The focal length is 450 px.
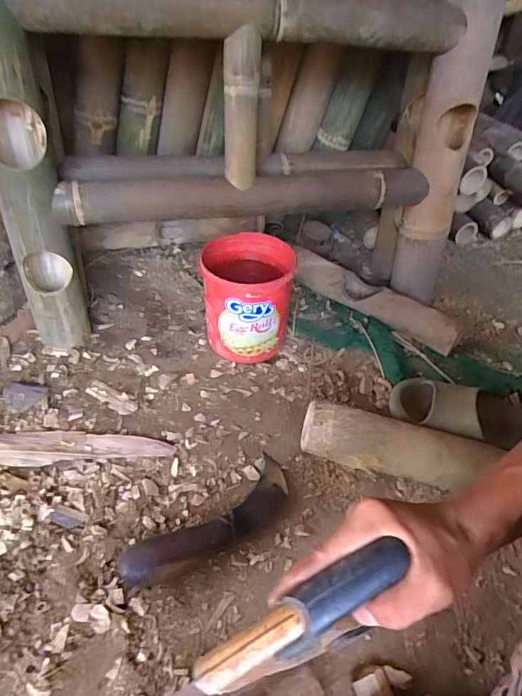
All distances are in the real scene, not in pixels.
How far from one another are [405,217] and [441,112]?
16.7cm

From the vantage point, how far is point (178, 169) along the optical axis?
0.659m

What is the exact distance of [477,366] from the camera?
2.426ft

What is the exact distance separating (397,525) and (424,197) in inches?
23.87

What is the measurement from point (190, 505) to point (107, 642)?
6.10 inches

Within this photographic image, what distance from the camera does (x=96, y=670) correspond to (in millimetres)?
423

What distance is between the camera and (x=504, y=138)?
1.188 metres

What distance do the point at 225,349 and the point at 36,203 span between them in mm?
321

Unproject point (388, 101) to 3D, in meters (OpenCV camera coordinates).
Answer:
(0.253, -0.489, 0.887)

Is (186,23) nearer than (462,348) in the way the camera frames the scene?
Yes

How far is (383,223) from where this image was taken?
2.916ft

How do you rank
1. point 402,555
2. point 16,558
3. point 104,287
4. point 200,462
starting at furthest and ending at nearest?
1. point 104,287
2. point 200,462
3. point 16,558
4. point 402,555

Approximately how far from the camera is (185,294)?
819 millimetres

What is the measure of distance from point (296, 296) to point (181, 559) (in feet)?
1.678

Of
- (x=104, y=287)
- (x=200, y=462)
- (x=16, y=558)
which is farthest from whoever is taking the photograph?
(x=104, y=287)

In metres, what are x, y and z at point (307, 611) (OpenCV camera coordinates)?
(0.028, 0.157, 0.266)

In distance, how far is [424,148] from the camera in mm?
721

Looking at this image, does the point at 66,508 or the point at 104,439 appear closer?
the point at 66,508

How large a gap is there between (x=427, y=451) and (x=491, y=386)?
0.222 m

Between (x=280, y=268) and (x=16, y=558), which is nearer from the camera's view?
(x=16, y=558)

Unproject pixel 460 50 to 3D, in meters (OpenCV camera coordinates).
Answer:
(0.286, -0.426, 0.642)

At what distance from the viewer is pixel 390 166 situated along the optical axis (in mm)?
760

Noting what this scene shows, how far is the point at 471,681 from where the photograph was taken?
43.7cm
